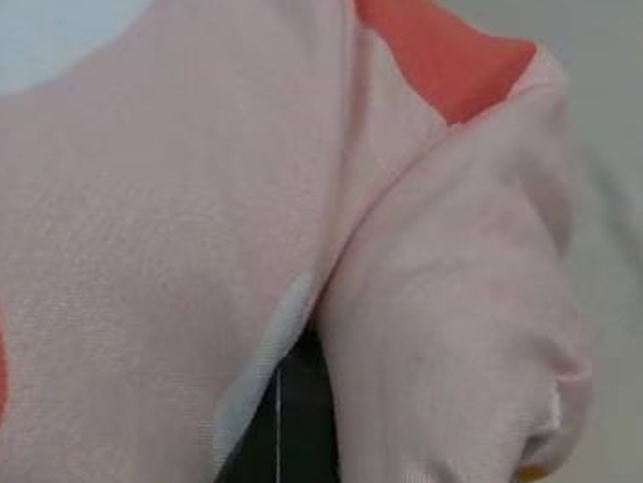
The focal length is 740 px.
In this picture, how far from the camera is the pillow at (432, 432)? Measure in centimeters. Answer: about 7.0 centimeters
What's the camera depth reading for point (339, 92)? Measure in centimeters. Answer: about 11.2 centimeters
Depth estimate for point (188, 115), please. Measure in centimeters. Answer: about 9.1 centimeters
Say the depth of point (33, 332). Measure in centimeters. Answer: about 6.6 centimeters
